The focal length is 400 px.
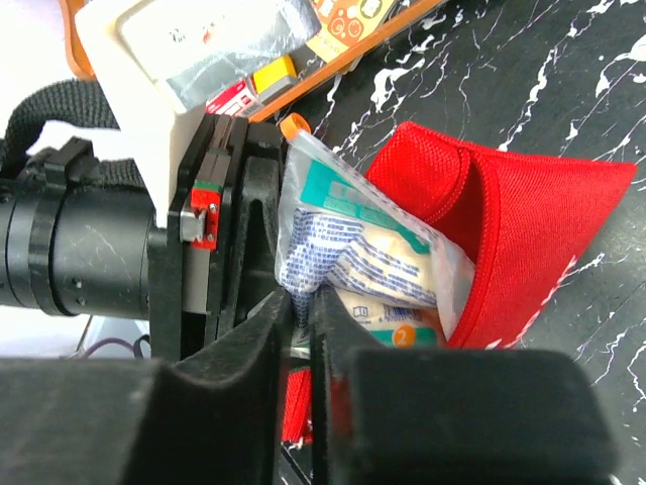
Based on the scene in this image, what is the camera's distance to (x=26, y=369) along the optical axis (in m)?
0.033

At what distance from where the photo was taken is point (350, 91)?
1.259 ft

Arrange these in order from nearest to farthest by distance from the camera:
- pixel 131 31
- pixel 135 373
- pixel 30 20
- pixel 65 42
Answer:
pixel 135 373
pixel 131 31
pixel 65 42
pixel 30 20

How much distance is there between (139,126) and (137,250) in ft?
0.156

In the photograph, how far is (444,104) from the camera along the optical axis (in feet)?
1.076

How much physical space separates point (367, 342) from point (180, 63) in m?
0.077

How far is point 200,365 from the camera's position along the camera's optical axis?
0.074m

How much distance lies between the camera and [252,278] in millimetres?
144

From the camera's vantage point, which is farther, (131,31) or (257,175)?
(257,175)

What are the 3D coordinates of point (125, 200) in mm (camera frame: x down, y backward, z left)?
(-15, -132, 66)

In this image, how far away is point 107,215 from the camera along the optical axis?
0.128 metres

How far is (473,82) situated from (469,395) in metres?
0.334

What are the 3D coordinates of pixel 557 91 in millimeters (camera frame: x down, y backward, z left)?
(-110, -279, -166)

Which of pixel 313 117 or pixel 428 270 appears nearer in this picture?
pixel 428 270

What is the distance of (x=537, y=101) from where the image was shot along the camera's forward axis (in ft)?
0.941

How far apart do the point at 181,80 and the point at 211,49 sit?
10 mm

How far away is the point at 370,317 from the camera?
143mm

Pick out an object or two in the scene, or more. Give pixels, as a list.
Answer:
- clear bandage packet (369, 243)
